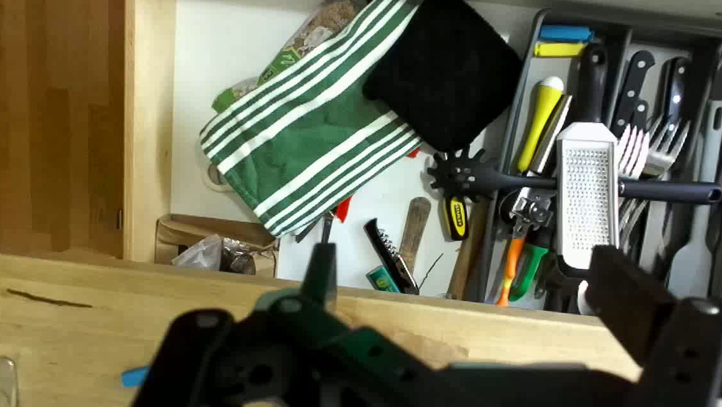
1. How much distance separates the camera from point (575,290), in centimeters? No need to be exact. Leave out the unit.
60
